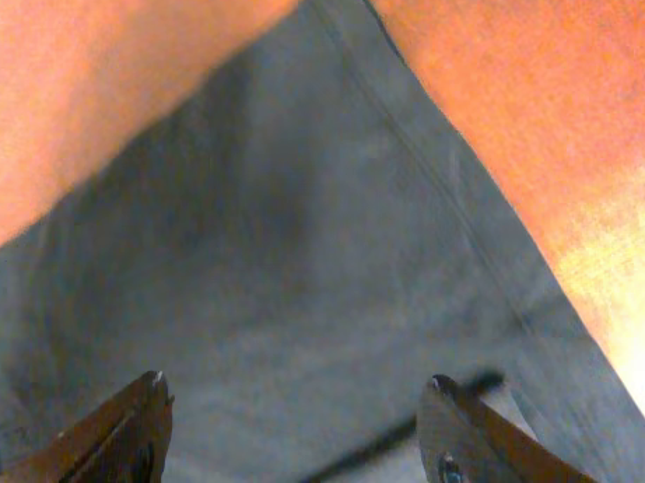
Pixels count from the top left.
Prompt: What forward distance along the gripper's pointing direction separates the fingertips from the fabric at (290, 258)? Roughly is fine.
Response: 16 centimeters

